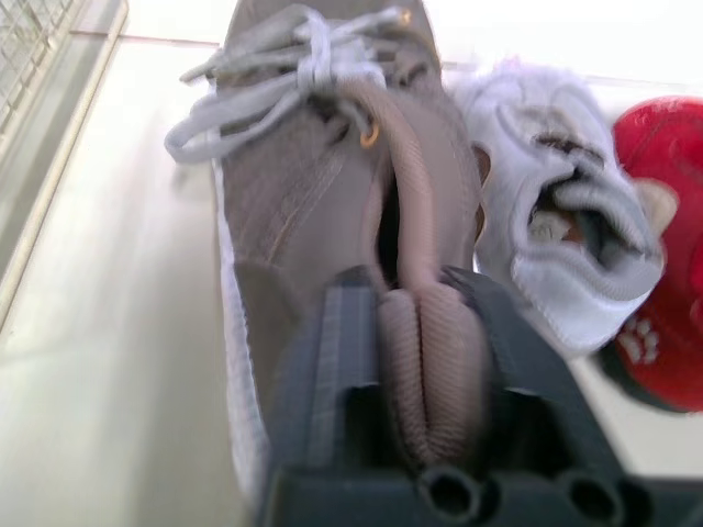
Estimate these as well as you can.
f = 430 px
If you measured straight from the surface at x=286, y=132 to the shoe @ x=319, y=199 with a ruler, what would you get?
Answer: 3.4 centimetres.
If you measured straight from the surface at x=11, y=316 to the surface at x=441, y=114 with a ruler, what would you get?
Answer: 18.7 centimetres.
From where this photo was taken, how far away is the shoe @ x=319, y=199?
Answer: 10.9 centimetres.
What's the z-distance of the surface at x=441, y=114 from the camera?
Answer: 13.0 centimetres.
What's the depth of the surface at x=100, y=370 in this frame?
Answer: 16.5 centimetres.
